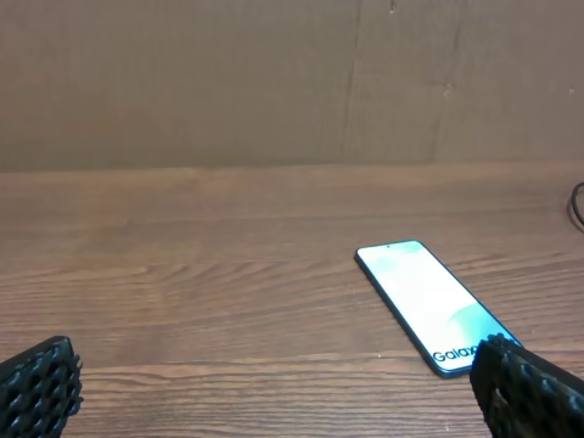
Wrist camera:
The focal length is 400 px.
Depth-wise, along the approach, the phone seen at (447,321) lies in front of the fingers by 18.1 cm.
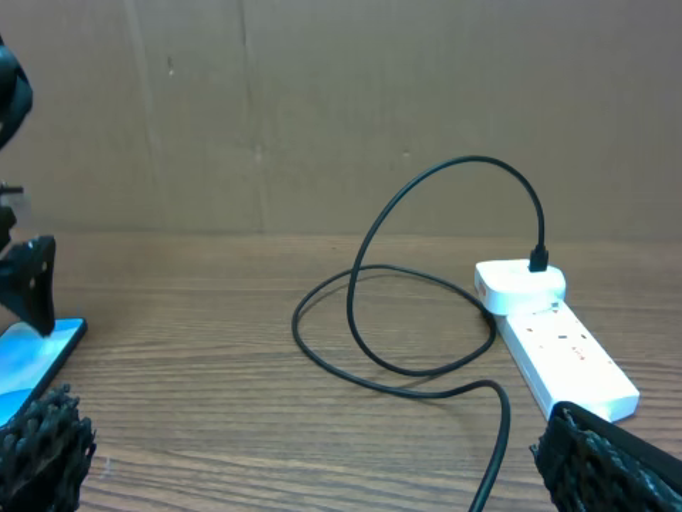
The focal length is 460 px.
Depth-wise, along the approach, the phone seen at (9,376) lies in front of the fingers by 22.9 cm.
